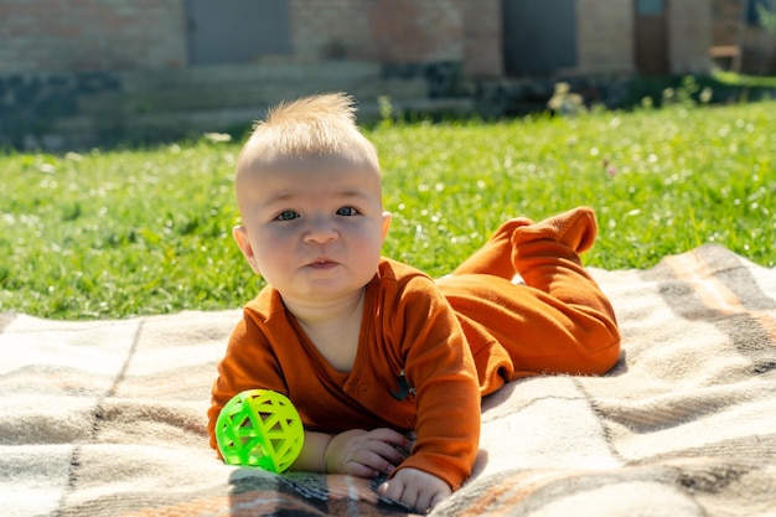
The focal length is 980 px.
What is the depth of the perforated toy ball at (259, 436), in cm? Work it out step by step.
Edge pixels: (214, 431), (304, 431)
Actual size ≈ 19.9 cm
Apparent size = 304 - 214 = 90 px
Depth = focal length × actual size / apparent size = 980 × 19.9 / 90 = 216.7 cm
